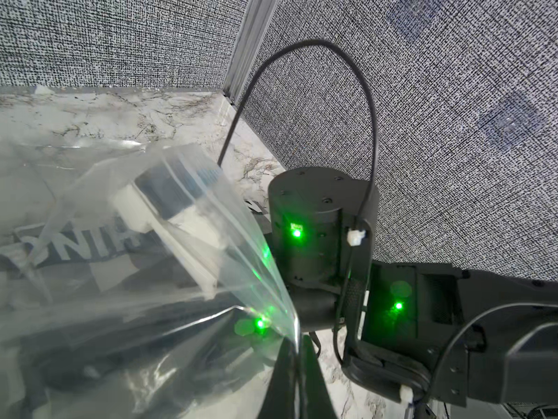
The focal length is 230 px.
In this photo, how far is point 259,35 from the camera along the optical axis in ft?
1.77

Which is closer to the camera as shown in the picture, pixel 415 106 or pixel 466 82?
pixel 466 82

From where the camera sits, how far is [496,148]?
371mm

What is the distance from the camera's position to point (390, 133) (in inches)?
17.98

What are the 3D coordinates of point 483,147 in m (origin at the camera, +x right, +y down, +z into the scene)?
(0.350, -0.099, 0.380)

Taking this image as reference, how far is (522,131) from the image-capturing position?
0.35 meters

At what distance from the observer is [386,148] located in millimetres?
471

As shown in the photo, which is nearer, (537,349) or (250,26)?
(537,349)

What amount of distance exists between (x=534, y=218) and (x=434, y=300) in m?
0.42

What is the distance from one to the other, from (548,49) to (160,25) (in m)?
0.60

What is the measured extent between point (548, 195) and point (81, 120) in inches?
28.53

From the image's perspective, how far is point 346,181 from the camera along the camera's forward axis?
0.14 metres

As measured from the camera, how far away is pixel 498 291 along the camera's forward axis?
4.65 inches

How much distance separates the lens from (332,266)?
5.75 inches

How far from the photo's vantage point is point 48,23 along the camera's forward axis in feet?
1.12

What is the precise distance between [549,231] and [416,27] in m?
0.39

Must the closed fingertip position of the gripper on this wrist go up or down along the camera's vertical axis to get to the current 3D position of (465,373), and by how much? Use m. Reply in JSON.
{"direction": "down", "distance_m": 0.030}

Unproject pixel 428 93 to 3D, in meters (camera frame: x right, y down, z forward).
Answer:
(0.264, -0.192, 0.401)

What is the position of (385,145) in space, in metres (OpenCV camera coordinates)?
(0.220, -0.122, 0.470)

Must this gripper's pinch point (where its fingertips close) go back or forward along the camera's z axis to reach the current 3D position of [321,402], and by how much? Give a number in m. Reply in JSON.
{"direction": "back", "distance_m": 0.033}

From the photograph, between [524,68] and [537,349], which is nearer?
[537,349]

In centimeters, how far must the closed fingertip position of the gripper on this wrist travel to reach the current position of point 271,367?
10.3

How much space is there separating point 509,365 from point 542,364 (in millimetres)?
14

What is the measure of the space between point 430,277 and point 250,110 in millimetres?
595

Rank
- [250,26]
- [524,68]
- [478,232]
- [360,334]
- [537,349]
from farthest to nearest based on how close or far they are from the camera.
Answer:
[250,26] → [478,232] → [524,68] → [360,334] → [537,349]

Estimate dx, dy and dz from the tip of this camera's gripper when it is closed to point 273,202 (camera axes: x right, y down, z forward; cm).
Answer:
(-0.8, -5.6, 3.7)

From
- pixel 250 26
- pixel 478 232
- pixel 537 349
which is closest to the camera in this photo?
pixel 537 349
